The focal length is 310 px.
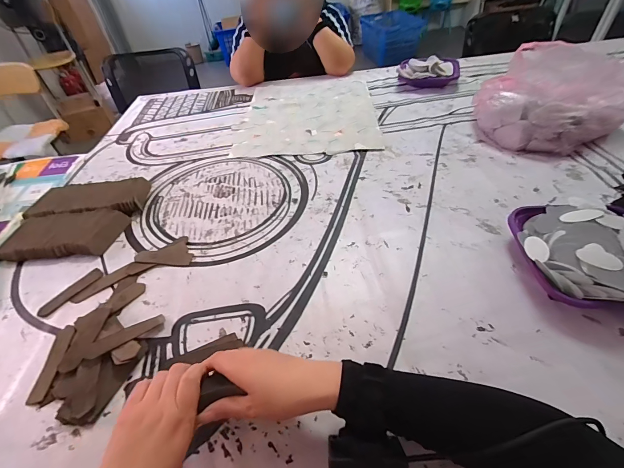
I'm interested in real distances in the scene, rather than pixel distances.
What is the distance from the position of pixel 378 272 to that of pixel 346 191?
20.9cm

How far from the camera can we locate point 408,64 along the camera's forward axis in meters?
0.976

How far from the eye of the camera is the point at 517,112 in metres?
0.622

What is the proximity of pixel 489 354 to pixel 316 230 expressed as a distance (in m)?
0.318

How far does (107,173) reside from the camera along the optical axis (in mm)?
754

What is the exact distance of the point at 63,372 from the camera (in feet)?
1.299

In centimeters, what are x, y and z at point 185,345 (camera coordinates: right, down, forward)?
(-17.3, 15.3, 42.4)

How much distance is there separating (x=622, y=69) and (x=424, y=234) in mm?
522

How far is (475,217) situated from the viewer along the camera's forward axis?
55.0 centimetres

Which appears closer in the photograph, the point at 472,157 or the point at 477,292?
the point at 477,292

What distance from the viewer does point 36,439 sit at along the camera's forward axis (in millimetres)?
355

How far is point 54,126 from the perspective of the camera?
171.7cm

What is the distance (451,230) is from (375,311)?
0.216 m

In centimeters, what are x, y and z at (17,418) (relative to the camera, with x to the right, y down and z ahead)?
(-35.6, 22.3, 37.4)

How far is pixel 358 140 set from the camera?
75.1cm

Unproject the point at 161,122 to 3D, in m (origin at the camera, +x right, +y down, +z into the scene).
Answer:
(-0.455, -0.338, 0.936)

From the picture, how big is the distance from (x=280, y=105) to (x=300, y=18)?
0.313 meters

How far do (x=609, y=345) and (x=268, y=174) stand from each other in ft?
2.051

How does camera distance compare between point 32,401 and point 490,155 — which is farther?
point 490,155

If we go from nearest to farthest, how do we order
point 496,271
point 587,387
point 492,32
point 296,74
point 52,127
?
point 587,387, point 496,271, point 296,74, point 492,32, point 52,127

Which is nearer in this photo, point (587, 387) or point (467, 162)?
point (587, 387)

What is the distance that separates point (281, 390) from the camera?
0.289m

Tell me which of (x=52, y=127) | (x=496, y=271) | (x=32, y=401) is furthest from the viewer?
(x=52, y=127)
